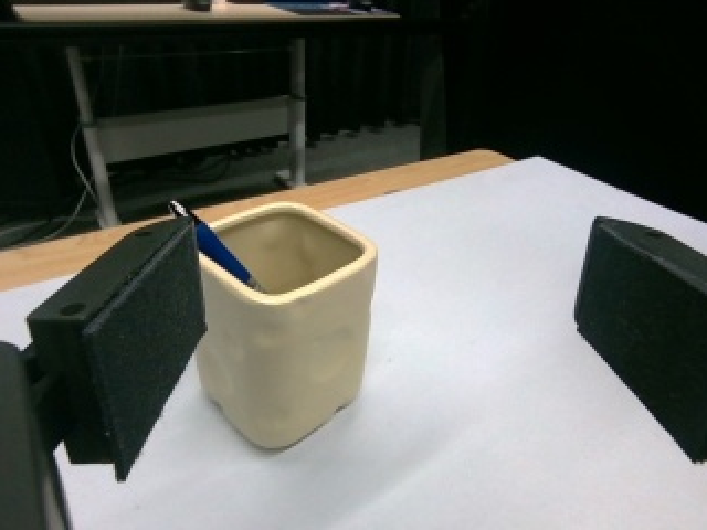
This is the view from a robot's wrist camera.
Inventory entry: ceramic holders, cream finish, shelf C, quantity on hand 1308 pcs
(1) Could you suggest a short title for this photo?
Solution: Gripper Reaching Toward the Tabletop
(2) The blue pen seen at 219,252 vs point 244,89, which is nearer the lens? Return JSON.
Solution: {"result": "blue pen seen at 219,252"}
(3) Determine whether point 690,277 is positioned farther from the camera than point 297,270. Return JSON.
Solution: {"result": false}
(4) How much depth separates point 160,177 from point 392,38? Measure in cm. Return JSON.
Solution: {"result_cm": 36.8}
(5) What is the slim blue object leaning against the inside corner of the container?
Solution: A blue pen
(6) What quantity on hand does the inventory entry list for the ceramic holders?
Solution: The entry lists 1308 pcs on hand.
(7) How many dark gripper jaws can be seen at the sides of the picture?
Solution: Two gripper jaws are visible, one on each side.
(8) I'd like the distance from the camera to point 219,356. Measure in cm. Return JSON.
Solution: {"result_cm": 24.8}
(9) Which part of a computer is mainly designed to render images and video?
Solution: The graphics processing unit (GPU)
